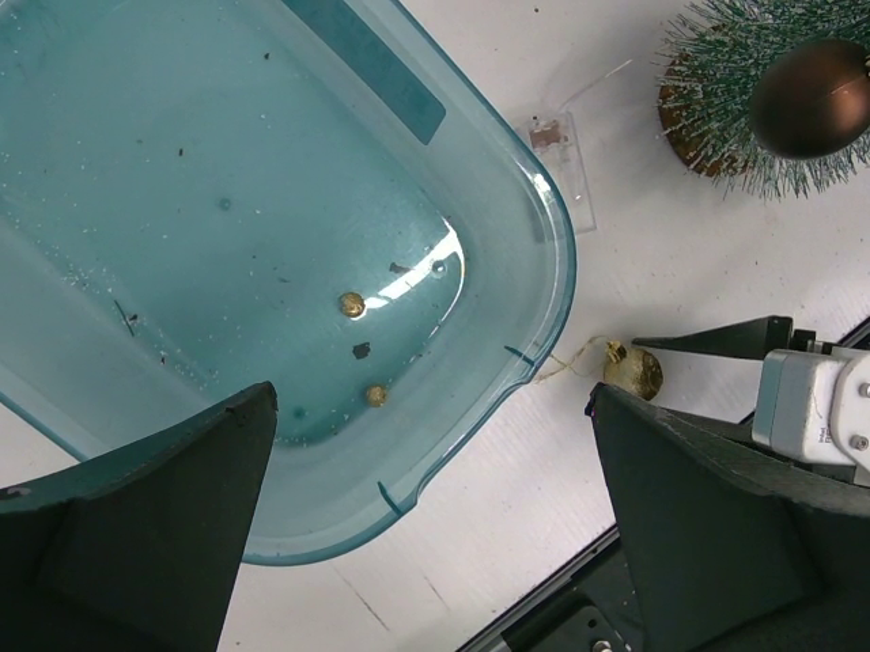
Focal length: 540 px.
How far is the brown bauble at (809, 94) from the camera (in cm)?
21.3
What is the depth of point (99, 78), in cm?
29.8
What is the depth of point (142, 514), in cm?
8.3
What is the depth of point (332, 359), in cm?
33.6
